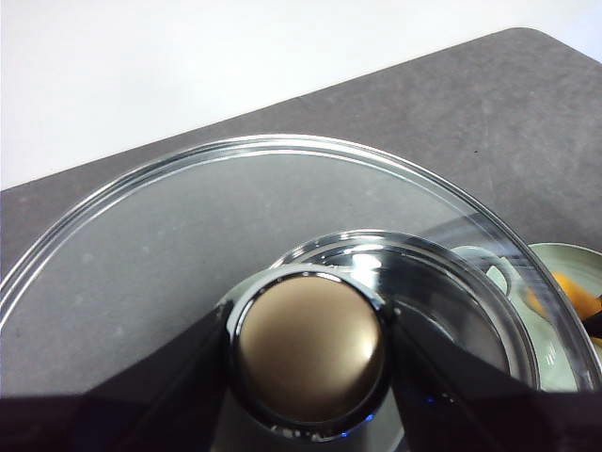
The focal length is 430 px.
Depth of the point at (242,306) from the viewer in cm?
11.2 centimetres.
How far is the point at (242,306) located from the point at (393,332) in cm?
4.0 centimetres.
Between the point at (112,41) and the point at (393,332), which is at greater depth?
The point at (112,41).
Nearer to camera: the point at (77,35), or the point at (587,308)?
The point at (587,308).
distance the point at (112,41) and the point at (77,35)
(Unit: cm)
4.5 centimetres.
